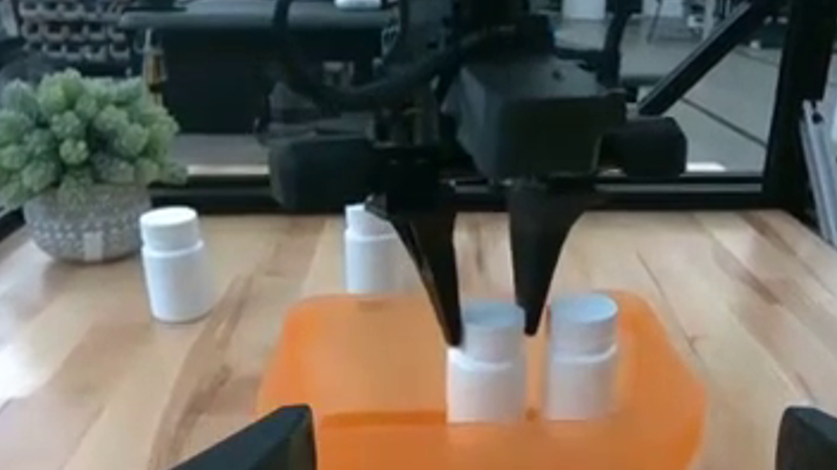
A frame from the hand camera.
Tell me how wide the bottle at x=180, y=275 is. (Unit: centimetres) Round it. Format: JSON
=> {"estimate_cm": 4}
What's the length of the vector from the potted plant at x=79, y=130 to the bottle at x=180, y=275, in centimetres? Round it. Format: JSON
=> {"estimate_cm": 16}
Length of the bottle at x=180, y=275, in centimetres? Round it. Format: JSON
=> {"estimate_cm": 8}
